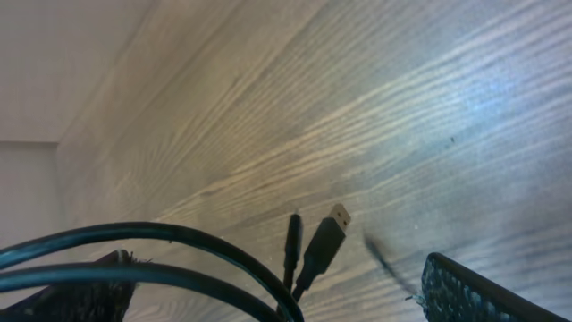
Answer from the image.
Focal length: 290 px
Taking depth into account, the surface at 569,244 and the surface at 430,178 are 4.1 inches apart.
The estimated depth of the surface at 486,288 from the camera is 2.7 inches.
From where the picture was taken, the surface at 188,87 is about 19.3 inches away.
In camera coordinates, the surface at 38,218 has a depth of 34.6 inches.
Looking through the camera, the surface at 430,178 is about 10.6 inches away.
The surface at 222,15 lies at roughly 17.1 inches from the camera.
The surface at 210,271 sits 18.5 inches from the camera.
